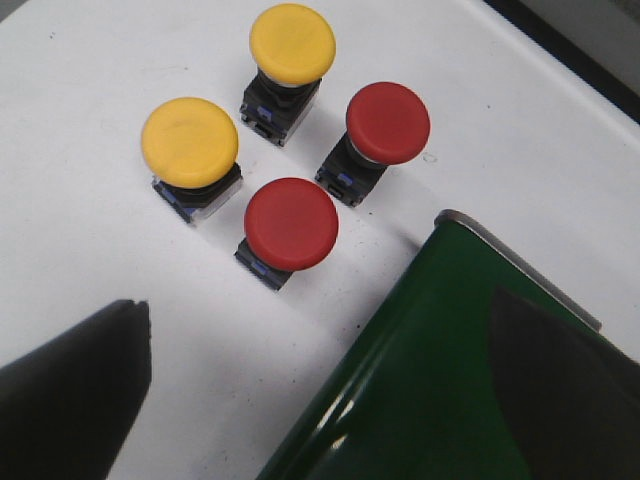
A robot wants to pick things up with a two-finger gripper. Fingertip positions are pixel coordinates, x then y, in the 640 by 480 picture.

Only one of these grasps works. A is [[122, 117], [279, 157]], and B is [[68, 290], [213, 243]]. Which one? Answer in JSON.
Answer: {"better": "A", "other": "misses"}

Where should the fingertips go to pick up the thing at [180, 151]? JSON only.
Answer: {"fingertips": [[124, 174], [260, 154]]}

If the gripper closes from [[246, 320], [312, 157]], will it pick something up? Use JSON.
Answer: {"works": true}

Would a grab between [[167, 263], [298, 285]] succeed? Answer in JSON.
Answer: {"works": false, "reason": "finger_hits_object"}

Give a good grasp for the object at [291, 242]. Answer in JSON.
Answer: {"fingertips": [[224, 214], [346, 247]]}

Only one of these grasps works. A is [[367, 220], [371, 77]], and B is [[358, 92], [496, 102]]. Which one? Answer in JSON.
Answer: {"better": "A", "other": "slips"}

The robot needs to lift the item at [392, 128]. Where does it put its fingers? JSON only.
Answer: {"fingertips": [[321, 109], [420, 184]]}

